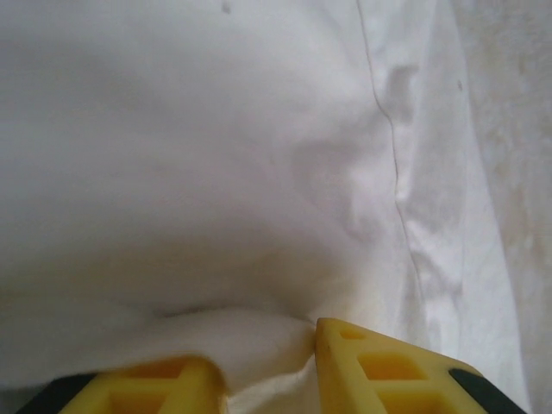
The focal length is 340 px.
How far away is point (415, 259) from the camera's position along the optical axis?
0.555 ft

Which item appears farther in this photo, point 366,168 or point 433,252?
point 433,252

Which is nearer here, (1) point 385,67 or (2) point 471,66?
(1) point 385,67

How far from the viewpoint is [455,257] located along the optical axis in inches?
7.25

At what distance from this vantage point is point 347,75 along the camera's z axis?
148 millimetres

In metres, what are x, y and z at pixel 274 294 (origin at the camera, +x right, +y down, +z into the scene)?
(0.001, 0.028, 0.114)

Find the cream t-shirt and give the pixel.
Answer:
(258, 172)

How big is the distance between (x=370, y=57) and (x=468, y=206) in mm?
102

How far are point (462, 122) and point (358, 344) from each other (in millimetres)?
184

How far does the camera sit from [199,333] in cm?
7.8

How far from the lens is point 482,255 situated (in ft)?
0.651

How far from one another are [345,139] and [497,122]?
0.135 m

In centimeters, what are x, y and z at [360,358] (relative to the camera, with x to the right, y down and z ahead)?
(1.8, 3.0, 6.9)

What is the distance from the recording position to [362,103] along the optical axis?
150mm

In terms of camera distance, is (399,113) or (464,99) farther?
(464,99)

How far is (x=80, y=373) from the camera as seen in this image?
61 millimetres

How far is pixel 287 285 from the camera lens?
116 millimetres

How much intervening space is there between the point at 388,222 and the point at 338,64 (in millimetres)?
75
